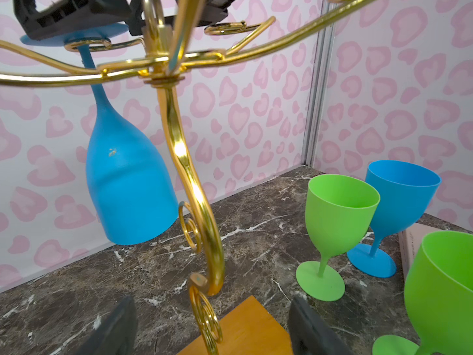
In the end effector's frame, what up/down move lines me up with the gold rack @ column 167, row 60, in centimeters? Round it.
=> up by 9 cm
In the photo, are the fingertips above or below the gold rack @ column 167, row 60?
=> below
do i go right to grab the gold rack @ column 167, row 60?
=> no
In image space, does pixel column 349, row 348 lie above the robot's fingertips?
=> no
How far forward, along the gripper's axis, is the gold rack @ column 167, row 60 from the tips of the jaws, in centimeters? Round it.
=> approx. 3 cm
